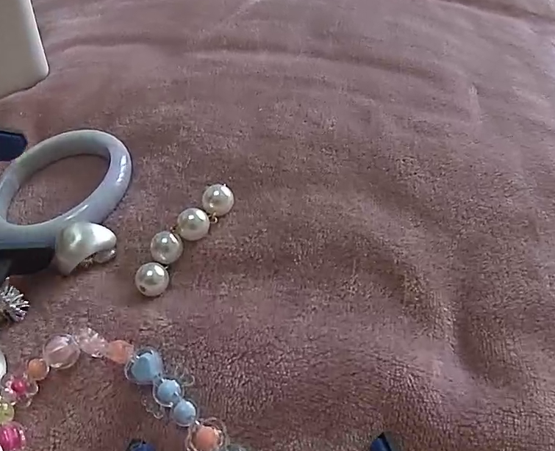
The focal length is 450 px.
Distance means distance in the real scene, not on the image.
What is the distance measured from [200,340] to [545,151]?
0.187 meters

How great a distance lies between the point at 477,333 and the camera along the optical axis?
127 millimetres

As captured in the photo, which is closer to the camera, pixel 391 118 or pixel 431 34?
pixel 391 118

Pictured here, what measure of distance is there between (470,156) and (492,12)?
285mm

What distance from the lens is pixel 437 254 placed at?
0.150 metres

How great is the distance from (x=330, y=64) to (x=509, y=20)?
0.791ft

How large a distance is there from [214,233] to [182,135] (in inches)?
2.51

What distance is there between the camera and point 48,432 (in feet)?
0.351

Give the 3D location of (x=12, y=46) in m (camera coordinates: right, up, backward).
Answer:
(-0.170, 0.130, -0.247)

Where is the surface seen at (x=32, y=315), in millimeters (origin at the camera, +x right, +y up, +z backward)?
(-84, -27, -137)

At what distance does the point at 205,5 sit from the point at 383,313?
12.27 inches

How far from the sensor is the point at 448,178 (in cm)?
17.8

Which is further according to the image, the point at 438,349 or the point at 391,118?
the point at 391,118

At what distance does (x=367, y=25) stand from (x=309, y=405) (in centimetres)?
28.1

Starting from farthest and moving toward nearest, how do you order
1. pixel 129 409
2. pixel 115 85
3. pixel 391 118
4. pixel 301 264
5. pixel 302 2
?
pixel 302 2
pixel 115 85
pixel 391 118
pixel 301 264
pixel 129 409

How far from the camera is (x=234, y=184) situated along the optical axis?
0.175 m

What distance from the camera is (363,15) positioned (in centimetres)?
32.2

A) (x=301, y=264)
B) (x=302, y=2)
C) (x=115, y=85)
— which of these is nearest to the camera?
(x=301, y=264)

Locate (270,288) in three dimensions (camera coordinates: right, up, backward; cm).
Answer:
(-0.2, -2.0, -14.2)

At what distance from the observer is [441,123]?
20.8cm

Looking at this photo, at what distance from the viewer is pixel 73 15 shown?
0.376 meters

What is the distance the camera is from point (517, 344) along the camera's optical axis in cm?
12.3

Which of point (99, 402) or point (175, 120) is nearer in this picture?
point (99, 402)
